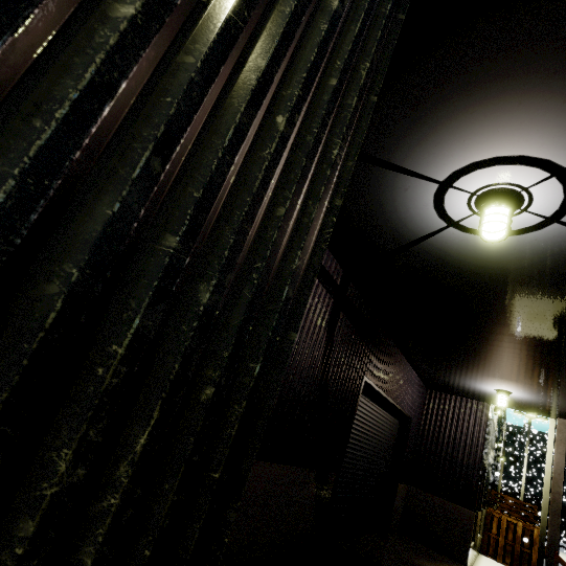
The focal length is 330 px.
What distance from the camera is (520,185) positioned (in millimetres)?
3347

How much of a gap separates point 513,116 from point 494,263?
7.34ft

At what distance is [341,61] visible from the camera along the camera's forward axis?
1.49 metres

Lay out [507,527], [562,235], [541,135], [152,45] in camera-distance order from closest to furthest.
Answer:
[152,45] < [541,135] < [562,235] < [507,527]

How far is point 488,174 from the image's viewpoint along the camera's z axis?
335cm

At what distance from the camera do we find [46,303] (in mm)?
624

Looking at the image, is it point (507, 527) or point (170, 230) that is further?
point (507, 527)

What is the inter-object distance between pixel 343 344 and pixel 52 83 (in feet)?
20.2

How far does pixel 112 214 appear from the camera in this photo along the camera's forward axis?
28.4 inches

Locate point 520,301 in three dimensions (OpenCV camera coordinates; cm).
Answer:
(357, 30, 514)

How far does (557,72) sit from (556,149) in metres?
0.69

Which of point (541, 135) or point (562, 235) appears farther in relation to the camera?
point (562, 235)

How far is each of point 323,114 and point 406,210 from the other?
3090mm

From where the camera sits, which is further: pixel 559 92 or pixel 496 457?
pixel 496 457

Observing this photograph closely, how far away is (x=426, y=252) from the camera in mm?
4814

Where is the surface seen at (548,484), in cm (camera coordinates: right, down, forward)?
(1018, 779, 1272)

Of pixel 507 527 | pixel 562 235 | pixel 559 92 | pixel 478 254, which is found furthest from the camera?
pixel 507 527

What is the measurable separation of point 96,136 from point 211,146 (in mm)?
316

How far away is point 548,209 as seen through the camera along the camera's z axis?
349 centimetres

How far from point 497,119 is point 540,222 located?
1.43m

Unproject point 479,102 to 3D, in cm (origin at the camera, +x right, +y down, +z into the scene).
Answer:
(155, -142, 279)

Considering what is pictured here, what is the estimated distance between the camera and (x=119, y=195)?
2.40 ft

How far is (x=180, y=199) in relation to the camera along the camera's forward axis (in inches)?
33.9
